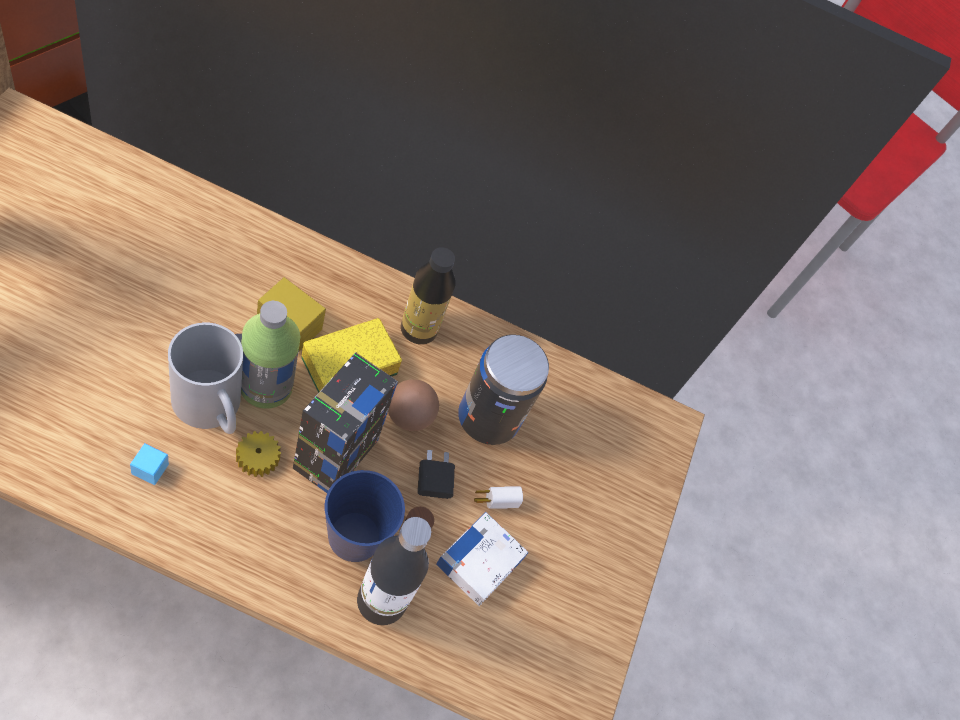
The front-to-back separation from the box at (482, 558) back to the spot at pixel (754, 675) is 1.0 metres.
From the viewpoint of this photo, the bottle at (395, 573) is 1.0 metres away.
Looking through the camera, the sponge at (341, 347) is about 1.3 metres away.
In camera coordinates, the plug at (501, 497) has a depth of 1.3 metres.
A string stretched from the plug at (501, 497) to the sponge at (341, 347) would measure 0.3 metres.
